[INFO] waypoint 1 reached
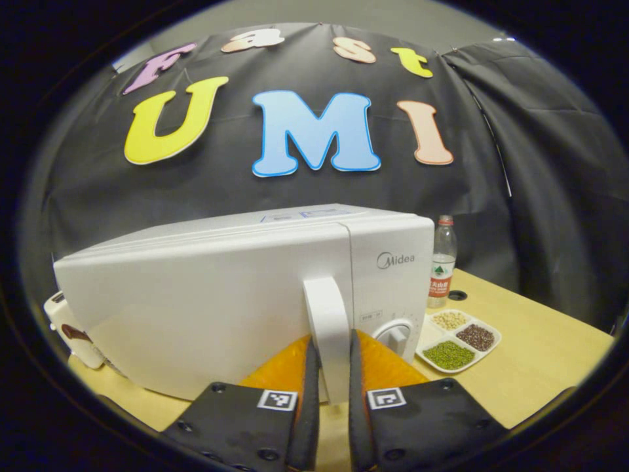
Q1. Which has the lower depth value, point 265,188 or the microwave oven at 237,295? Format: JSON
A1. {"answer": "microwave oven at 237,295"}

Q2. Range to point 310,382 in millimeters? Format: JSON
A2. {"answer_mm": 77}

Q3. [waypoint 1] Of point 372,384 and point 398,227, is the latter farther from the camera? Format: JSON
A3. {"answer": true}

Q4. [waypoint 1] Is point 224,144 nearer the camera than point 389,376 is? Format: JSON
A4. {"answer": false}

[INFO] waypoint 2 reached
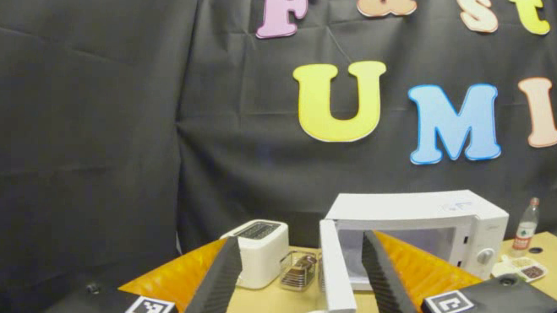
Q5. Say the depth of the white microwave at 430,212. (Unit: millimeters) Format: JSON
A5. {"answer_mm": 557}

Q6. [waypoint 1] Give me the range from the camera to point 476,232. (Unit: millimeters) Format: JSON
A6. {"answer_mm": 614}

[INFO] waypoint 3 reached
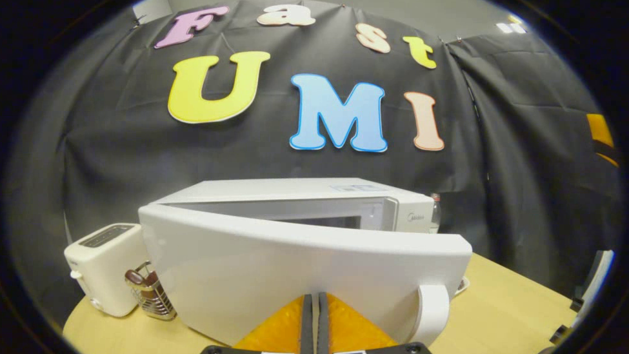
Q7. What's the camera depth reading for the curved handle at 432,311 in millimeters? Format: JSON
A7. {"answer_mm": 102}

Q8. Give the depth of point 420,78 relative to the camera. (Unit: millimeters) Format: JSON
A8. {"answer_mm": 813}

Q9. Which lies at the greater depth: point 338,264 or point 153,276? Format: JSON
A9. {"answer": "point 153,276"}

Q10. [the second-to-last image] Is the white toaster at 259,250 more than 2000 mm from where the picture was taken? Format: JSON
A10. {"answer": false}

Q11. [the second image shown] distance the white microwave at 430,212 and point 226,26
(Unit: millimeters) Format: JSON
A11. {"answer_mm": 1191}

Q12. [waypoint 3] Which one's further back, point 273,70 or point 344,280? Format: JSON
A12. {"answer": "point 273,70"}

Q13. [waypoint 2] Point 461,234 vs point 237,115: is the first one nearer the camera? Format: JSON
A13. {"answer": true}

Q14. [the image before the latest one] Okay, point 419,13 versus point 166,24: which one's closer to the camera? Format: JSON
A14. {"answer": "point 419,13"}

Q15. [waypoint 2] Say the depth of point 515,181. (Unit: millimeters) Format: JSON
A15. {"answer_mm": 739}

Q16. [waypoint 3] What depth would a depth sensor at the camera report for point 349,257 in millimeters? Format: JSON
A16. {"answer_mm": 135}

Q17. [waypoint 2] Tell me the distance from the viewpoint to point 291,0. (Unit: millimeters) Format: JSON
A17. {"answer_mm": 1037}

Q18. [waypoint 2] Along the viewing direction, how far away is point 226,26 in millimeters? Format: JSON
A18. {"answer_mm": 1121}

